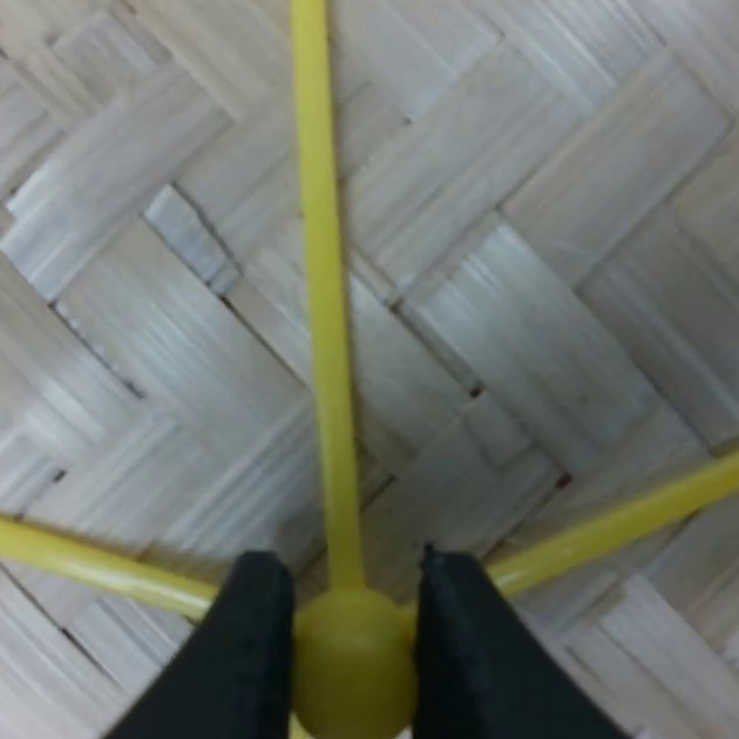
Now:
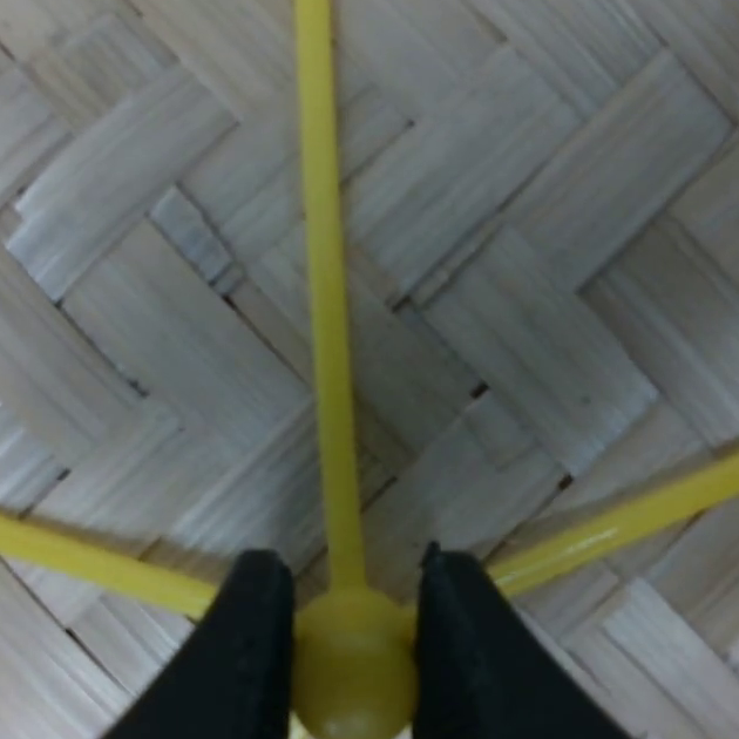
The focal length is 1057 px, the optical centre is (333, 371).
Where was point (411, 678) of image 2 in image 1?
on the gripper
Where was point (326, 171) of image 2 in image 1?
moved
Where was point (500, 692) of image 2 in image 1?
on the gripper
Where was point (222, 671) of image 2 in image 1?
on the gripper
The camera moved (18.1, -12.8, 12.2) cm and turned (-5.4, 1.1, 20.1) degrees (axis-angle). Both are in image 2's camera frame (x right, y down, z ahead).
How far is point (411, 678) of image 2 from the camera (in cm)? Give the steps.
Same point in image 1: it moves with the camera, so can't triangulate
Estimated depth ~ 11.2 cm
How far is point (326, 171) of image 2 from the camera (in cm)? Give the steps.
Same point in image 1: it moved, so can't triangulate
Estimated depth ~ 13.2 cm
